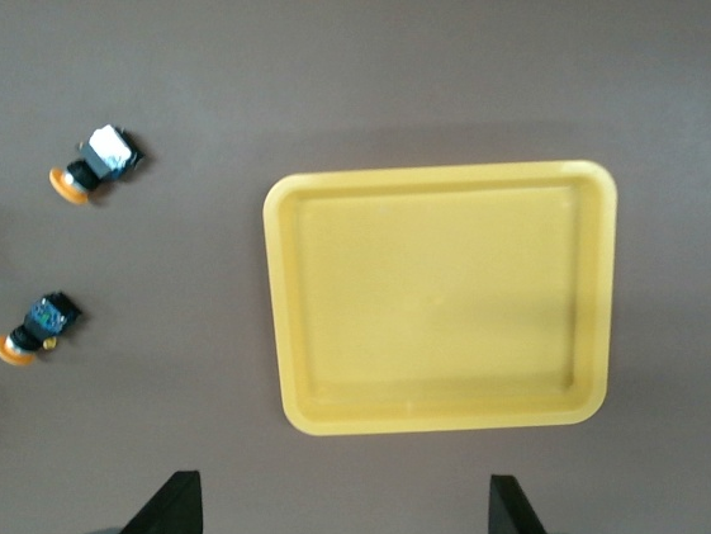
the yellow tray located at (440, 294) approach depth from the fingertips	35cm
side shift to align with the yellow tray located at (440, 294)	7cm to the right
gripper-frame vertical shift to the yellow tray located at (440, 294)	3cm up
